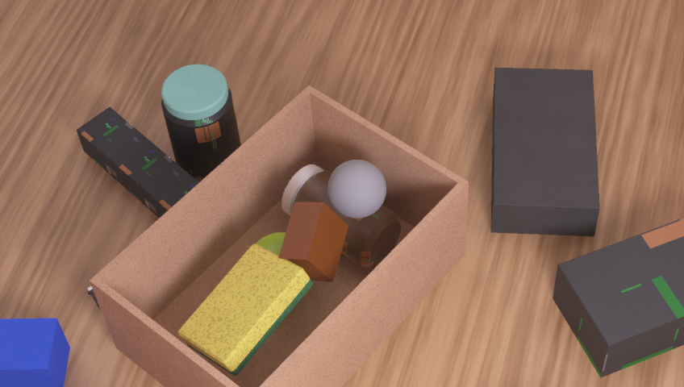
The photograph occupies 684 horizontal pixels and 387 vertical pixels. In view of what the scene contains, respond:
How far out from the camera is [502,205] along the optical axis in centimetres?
122.0

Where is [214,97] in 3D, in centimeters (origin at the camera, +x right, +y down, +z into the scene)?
(-13.0, -9.8, 124.6)

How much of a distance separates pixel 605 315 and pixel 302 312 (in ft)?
0.96

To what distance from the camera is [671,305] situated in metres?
1.12

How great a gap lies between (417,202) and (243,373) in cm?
24.1

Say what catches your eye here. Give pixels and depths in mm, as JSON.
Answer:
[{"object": "block", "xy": [314, 240], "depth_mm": 1118}, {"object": "sponge", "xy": [245, 309], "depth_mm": 1101}]

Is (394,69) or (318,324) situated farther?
(394,69)

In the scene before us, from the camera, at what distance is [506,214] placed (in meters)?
1.23

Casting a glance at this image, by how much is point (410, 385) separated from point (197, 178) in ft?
1.11

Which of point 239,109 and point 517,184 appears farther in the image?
point 239,109

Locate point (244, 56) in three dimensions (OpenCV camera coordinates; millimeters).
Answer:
(-113, -160, 1430)

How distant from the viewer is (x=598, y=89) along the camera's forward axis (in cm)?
136.9

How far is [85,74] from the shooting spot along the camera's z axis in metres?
1.43

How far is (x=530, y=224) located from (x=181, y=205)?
13.95 inches

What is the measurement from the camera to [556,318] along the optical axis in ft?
3.92

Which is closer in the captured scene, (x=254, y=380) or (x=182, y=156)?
(x=254, y=380)

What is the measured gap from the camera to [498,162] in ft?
4.11

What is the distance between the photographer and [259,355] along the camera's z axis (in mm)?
1182
